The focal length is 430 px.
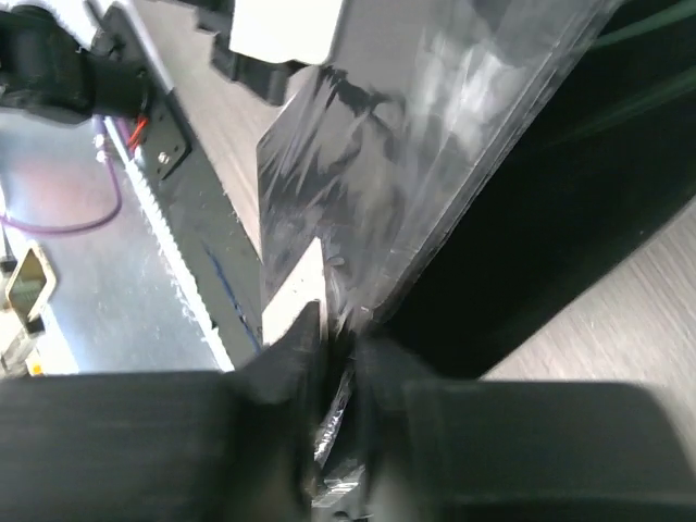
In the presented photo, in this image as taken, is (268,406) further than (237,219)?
No

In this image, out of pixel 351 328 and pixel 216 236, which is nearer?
pixel 351 328

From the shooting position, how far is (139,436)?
3.1 cm

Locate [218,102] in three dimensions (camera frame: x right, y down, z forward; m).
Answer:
(-0.131, -0.157, 0.423)

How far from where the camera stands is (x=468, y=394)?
3.4 cm

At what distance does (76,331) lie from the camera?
0.653 meters

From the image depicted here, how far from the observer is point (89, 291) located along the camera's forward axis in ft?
2.010

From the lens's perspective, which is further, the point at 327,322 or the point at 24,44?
the point at 24,44

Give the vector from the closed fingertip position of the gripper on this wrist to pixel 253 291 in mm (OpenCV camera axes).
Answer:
(-95, 14, 286)

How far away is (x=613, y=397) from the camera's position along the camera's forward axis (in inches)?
1.32

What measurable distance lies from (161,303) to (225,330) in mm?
113

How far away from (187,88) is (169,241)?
0.172 m

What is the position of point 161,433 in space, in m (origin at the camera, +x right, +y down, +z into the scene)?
(-0.014, 0.013, 0.032)

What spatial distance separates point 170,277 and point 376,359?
1.534ft

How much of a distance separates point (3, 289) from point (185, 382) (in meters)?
0.910

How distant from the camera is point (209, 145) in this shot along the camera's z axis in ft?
1.438

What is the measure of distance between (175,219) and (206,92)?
14.4 cm

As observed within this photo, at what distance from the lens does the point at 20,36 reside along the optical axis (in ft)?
1.145

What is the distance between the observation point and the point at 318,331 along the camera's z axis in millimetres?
113

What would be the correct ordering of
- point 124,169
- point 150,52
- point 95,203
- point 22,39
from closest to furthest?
1. point 22,39
2. point 150,52
3. point 124,169
4. point 95,203

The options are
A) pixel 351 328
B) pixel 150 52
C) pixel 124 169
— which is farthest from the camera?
pixel 124 169

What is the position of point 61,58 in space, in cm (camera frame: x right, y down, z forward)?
(-25.5, -17.9, 37.3)

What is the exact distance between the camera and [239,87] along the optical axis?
40.4cm

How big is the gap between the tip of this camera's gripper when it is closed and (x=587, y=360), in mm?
214

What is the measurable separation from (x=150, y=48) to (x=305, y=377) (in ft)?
1.662

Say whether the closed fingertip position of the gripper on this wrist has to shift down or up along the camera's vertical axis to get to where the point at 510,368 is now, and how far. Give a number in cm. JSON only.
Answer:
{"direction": "down", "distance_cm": 6.0}

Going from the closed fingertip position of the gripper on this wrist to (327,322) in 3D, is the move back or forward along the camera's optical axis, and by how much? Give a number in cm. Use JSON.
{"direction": "back", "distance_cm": 1.8}
